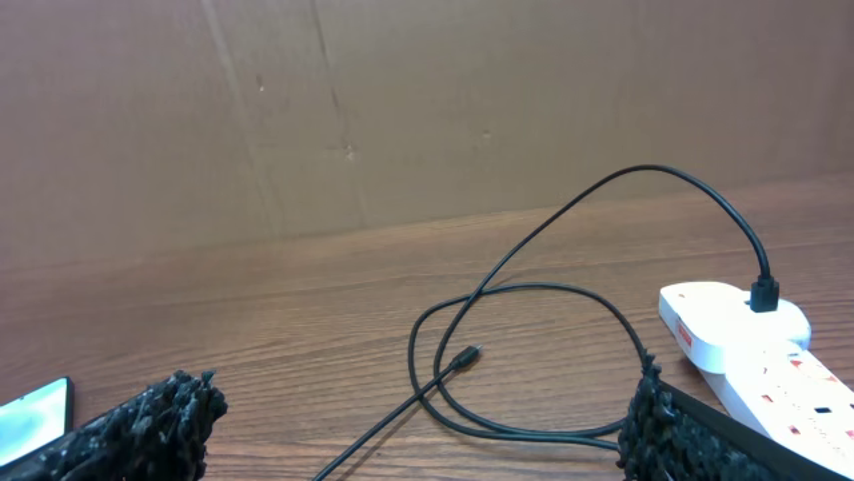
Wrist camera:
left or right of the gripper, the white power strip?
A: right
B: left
A
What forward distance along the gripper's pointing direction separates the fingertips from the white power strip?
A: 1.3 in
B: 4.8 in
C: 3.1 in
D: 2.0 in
B
